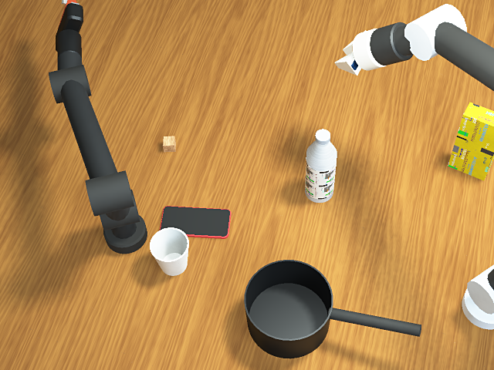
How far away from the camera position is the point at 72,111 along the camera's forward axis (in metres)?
1.607

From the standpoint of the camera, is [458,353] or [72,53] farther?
[72,53]

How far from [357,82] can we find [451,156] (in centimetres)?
31.9

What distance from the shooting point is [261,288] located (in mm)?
1617

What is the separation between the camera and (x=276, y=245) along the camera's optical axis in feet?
5.561

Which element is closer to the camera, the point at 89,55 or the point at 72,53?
the point at 72,53

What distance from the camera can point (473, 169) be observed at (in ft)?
5.755

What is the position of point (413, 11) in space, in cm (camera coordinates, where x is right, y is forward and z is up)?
(43.2, 206.9, 45.2)

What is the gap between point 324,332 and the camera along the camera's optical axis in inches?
60.34

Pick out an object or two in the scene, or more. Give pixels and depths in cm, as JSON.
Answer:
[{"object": "pot", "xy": [300, 310], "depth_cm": 160.5}, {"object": "bottle", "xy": [320, 168], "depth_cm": 164.2}]

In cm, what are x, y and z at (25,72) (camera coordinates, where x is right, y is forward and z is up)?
(-55.7, 200.1, 28.4)

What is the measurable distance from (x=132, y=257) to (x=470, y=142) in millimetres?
758

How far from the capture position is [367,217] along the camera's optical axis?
1.725 meters

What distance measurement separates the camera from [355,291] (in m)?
1.628

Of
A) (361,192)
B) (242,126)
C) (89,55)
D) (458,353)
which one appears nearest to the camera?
(458,353)

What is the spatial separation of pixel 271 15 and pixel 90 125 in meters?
0.713

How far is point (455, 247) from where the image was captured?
167.6 centimetres

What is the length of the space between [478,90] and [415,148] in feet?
0.782
